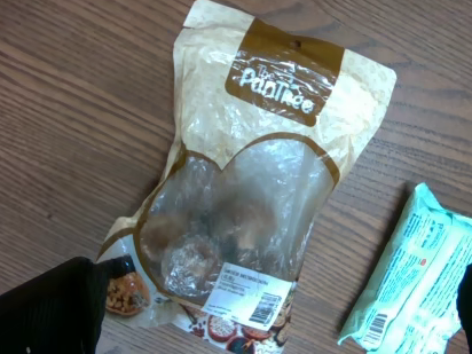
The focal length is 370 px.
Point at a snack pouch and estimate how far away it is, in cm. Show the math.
Position in the image: (283, 96)
Opposite edges: (189, 331), (295, 35)
Apparent span = √((295 - 189)² + (331 - 35)²) = 314 px
True span ≈ 21.0 cm
Distance = focal length × true span / apparent span = 370 × 21.0 / 314 = 24.7 cm
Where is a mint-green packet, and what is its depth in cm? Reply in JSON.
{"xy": [403, 321], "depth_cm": 26.3}
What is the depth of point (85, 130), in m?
0.26
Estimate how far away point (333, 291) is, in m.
0.28
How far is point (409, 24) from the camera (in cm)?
28.0
